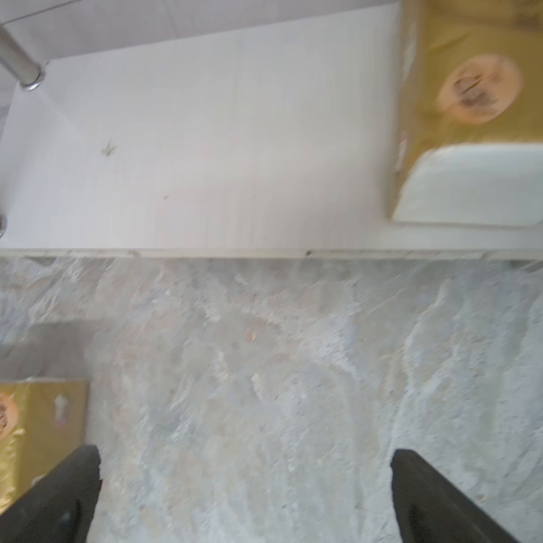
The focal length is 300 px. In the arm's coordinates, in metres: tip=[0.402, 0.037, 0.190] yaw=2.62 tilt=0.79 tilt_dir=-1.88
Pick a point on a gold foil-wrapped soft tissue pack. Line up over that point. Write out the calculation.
Gold foil-wrapped soft tissue pack: pixel (514, 119)
Spot straight below the gripper: (288, 415)
Offset right in the picture ≈ 0.115 m
Offset up in the picture ≈ 0.126 m
Picture right, in the arm's axes = (cos(yaw), sin(yaw)) = (cos(2.62), sin(2.62)) = (-0.867, 0.498)
Picture up, in the arm's axes = (-sin(yaw), cos(yaw)) = (-0.498, -0.867)
Move = offset right × picture right + offset up × picture up = 0.115 × (-0.867, 0.498) + 0.126 × (-0.498, -0.867) = (-0.162, -0.052) m
Goal = tip + move = (0.402, 0.037) + (-0.162, -0.052) = (0.240, -0.015) m
Distance to move = √((-0.162)² + (-0.052)²) = 0.170 m
Lined up to begin with (within 0.02 m)? 0.170 ≥ 0.02, so no
